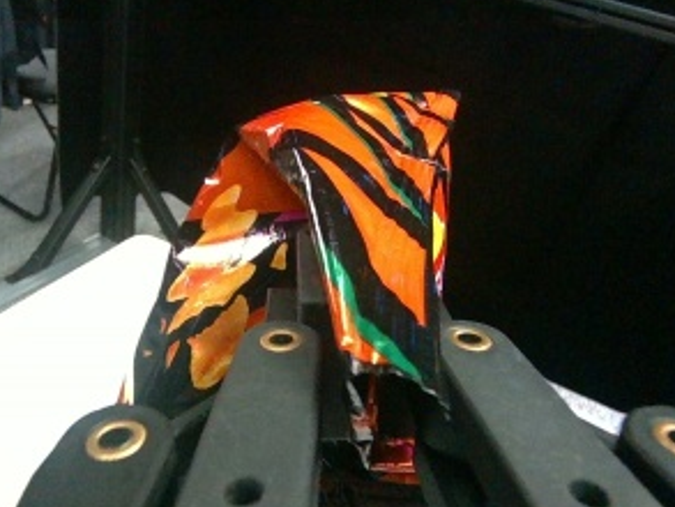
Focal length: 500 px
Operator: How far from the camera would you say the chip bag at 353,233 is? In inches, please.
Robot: about 3.2 in
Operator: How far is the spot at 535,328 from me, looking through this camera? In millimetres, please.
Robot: about 1294 mm
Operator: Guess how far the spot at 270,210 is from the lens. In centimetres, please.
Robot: about 11.1 cm
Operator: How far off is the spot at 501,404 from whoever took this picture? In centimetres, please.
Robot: about 6.6 cm
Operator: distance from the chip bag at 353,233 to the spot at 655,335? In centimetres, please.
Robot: about 134.0 cm
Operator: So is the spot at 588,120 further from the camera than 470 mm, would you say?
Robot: yes
